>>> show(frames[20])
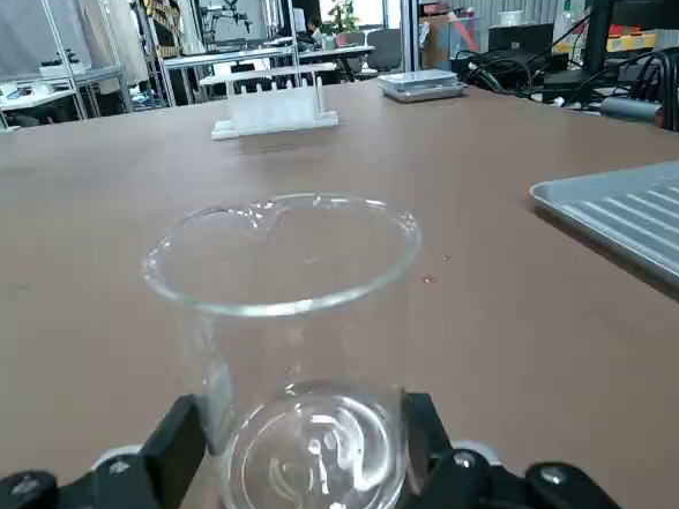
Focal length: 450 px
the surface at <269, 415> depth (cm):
15.0
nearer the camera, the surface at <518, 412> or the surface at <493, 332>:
surface at <518, 412>
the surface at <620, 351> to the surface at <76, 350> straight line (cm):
29.0
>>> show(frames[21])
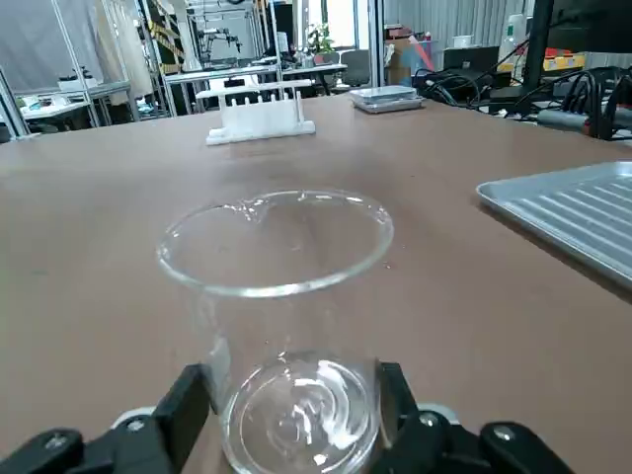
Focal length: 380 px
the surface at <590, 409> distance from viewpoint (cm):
16.5
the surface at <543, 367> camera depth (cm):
18.7
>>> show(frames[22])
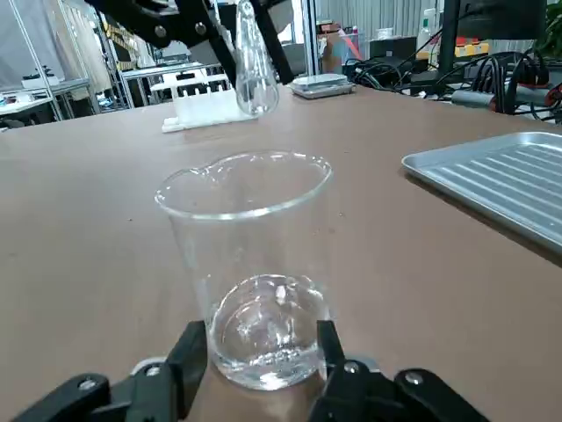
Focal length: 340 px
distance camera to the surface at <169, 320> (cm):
21.8
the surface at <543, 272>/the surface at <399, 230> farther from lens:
surface at <399, 230>
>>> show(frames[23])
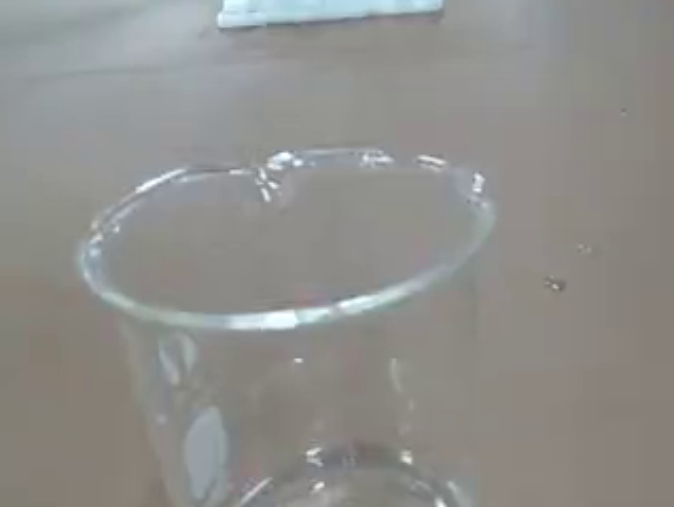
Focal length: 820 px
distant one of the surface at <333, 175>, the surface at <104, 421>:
surface at <104, 421>
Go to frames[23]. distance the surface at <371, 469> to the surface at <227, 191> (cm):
7.2
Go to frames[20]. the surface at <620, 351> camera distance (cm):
21.3
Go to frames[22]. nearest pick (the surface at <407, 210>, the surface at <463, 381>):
surface at <463, 381>
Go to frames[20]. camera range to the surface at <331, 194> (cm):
45.5
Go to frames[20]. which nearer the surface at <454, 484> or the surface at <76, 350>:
surface at <454, 484>
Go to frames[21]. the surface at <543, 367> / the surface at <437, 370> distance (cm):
5.1
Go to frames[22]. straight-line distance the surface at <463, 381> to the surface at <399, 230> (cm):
13.8
